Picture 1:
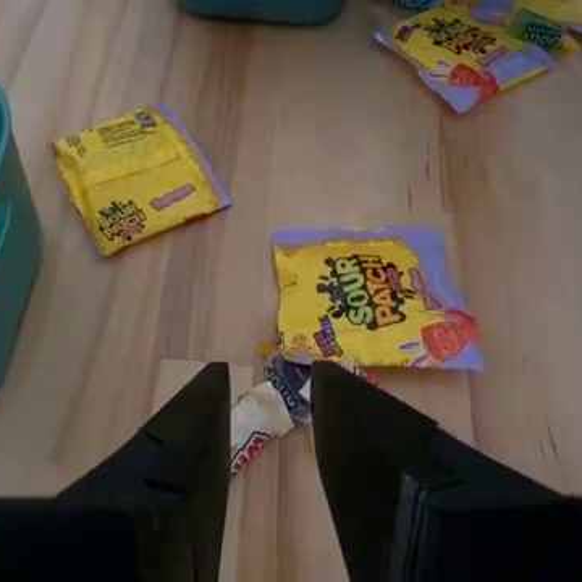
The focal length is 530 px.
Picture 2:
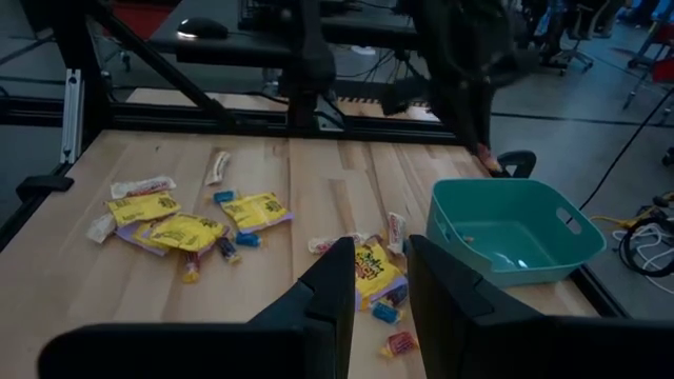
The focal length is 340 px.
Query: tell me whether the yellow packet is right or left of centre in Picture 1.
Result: left
